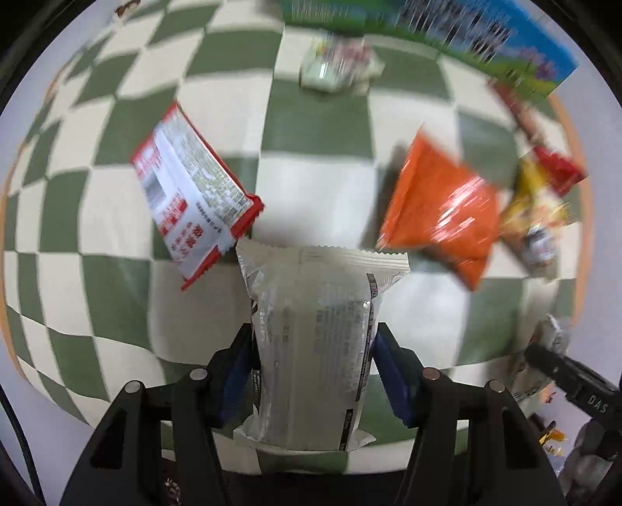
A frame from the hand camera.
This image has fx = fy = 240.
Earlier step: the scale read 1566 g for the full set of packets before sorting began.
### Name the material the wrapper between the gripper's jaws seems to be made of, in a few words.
Thin plastic film

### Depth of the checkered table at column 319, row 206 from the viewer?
15.9 cm

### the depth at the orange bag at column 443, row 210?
14.3 cm

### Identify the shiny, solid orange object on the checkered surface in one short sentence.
It is a sealed plastic packet.

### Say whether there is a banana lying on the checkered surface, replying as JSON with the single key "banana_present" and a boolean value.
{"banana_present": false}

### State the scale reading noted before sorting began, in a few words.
1566 g

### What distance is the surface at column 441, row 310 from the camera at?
16.4 cm

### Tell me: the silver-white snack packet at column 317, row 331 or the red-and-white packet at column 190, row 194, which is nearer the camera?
the silver-white snack packet

